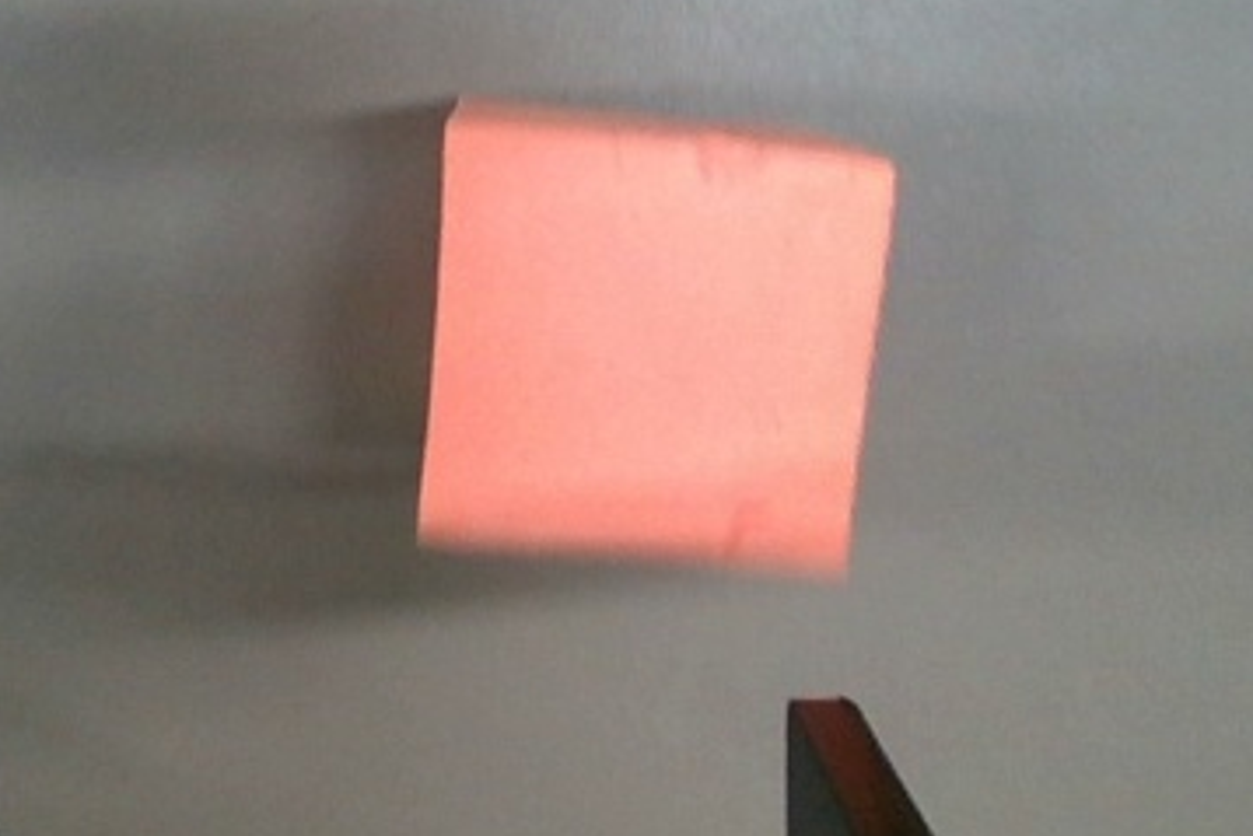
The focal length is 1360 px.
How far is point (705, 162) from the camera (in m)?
0.197
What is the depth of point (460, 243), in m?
0.197
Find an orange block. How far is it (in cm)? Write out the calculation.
Position in the image: (663, 288)
Edge pixels: (440, 323), (873, 353)
Apparent span = √((873 − 440)² + (353 − 323)²) = 434 px
Real span ≈ 6.4 cm
Depth = focal length × real span / apparent span = 1360 × 6.4 / 434 = 20.1 cm
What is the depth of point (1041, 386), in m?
0.262
